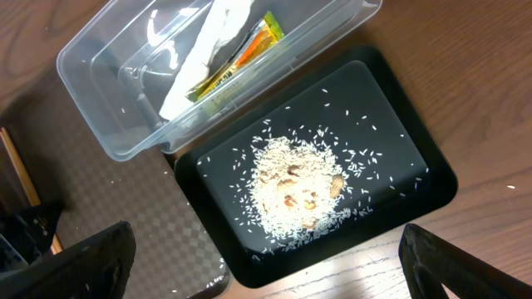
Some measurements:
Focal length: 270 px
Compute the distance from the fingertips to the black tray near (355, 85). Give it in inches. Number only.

10.2

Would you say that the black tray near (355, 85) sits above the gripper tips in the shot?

yes

